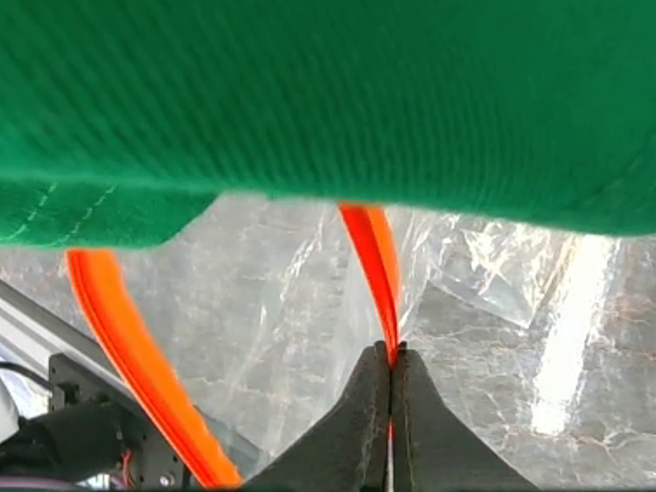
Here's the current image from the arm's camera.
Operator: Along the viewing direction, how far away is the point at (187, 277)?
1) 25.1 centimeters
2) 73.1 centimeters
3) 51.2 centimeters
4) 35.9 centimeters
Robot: 3)
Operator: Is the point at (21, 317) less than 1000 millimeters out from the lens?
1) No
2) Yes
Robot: 2)
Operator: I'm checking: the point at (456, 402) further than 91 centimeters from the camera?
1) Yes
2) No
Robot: 2)
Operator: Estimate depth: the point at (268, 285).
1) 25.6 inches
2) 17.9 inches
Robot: 2)
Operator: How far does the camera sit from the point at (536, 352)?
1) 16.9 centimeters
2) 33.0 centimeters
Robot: 2)
